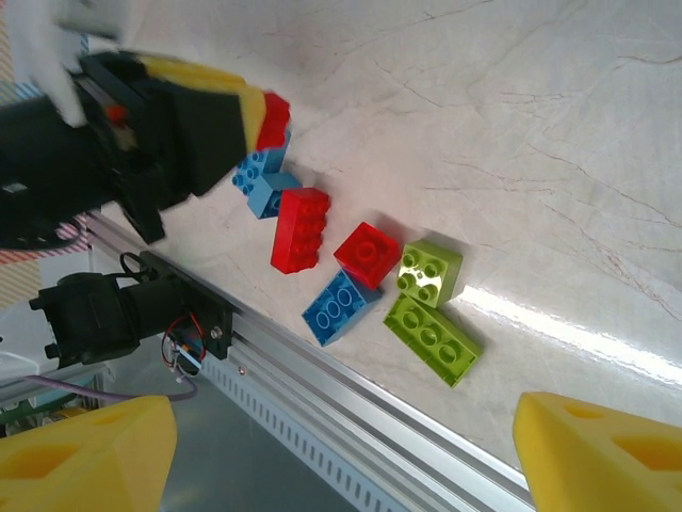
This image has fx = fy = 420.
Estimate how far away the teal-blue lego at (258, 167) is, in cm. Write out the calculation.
True size ~ 5.8 cm
Edges: (236, 185), (288, 144)
Size in the image = sqrt((288 - 236)**2 + (185 - 144)**2) = 66 px
Depth = focal length * true size / size in the image = 420 * 5.8 / 66 = 36.9 cm
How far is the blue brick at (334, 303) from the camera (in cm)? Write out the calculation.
True size ~ 3.5 cm
Edges: (321, 291), (355, 322)
Size in the image = sqrt((355 - 321)**2 + (322 - 291)**2) = 46 px
Depth = focal length * true size / size in the image = 420 * 3.5 / 46 = 32.0 cm
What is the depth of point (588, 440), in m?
0.067
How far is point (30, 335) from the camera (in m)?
0.382
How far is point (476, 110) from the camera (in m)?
0.237
